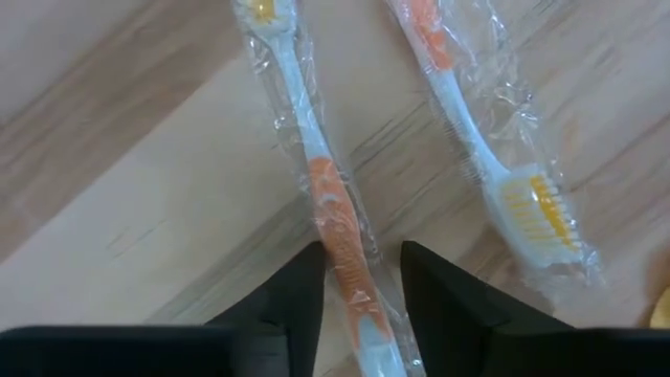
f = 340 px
Depth aside, aligning with the orange-handled wrapped toothbrush @ (330, 199) needs a move of one centimetre left and two centimetres up.
